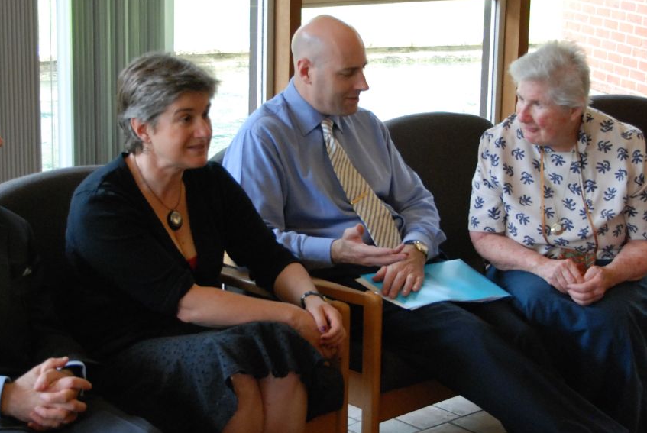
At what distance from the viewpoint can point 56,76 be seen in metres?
3.97

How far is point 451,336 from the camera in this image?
323cm

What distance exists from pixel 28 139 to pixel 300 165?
2.97ft

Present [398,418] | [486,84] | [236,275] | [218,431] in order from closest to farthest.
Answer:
1. [218,431]
2. [236,275]
3. [398,418]
4. [486,84]

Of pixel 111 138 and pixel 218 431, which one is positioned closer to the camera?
pixel 218 431

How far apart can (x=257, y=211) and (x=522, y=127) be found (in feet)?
2.67

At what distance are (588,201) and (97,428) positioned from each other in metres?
1.66

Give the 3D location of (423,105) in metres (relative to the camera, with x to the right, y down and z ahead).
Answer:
(0.42, -0.47, 5.20)

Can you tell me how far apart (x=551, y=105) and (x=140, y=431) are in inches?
61.9

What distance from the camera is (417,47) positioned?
5.03m

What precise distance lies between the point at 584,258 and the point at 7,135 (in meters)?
1.76

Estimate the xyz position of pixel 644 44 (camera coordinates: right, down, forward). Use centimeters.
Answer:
(154, -82, 586)

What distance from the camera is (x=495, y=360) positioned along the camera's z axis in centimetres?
317

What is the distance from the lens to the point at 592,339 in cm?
338

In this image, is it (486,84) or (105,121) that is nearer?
(105,121)

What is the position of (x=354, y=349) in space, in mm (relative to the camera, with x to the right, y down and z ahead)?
(82, 355, 3313)

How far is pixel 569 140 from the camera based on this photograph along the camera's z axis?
356cm

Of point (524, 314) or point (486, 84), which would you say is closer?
point (524, 314)

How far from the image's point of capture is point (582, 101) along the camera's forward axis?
11.4ft

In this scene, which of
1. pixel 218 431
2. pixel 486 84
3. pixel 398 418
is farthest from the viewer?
pixel 486 84

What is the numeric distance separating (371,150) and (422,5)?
1481 millimetres

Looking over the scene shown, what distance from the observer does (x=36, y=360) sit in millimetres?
2761

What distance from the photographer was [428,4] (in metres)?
4.98
